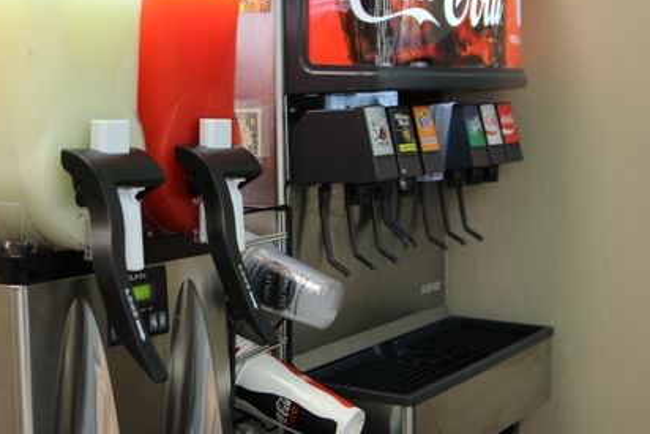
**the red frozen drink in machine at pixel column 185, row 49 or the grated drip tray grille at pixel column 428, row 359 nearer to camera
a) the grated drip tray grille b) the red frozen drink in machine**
b)

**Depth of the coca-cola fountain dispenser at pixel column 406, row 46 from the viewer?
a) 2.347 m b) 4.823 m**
a)

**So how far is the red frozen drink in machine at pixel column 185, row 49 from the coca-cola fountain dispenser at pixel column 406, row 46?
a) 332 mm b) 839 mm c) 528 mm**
c)

